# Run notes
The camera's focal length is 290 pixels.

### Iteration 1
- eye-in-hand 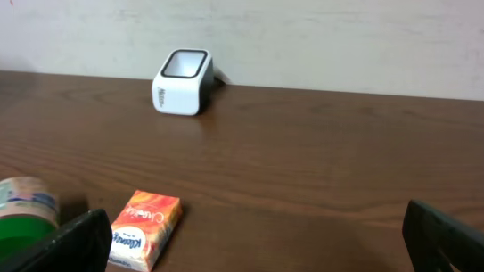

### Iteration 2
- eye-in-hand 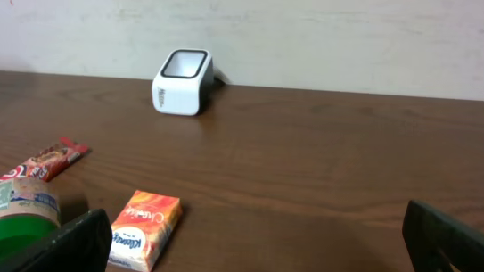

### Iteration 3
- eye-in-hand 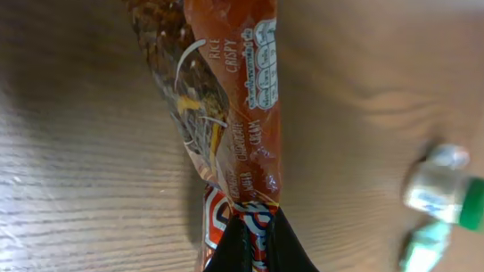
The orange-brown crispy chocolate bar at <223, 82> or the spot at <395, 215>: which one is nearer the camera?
The orange-brown crispy chocolate bar at <223, 82>.
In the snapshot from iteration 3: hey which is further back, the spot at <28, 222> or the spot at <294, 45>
The spot at <294, 45>.
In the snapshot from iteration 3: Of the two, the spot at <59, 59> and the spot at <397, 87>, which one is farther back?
The spot at <397, 87>.
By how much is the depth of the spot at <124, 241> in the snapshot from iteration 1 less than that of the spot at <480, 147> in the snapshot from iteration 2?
5.6 in.
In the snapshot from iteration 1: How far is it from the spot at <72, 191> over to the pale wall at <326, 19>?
~19.2 in.
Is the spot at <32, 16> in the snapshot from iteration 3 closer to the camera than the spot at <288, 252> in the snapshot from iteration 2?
Yes.
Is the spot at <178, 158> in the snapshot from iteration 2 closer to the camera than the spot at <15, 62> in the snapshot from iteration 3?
No.
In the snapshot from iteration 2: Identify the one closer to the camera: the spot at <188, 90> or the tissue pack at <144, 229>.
The tissue pack at <144, 229>.
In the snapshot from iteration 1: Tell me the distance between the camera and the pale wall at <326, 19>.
~20.5 in.
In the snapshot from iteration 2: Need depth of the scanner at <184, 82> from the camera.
~19.4 in.
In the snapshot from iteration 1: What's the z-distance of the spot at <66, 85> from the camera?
~26.2 in.
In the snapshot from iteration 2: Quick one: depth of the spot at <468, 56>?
~19.5 in.
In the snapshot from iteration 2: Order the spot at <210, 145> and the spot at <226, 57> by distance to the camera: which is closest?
The spot at <210, 145>.
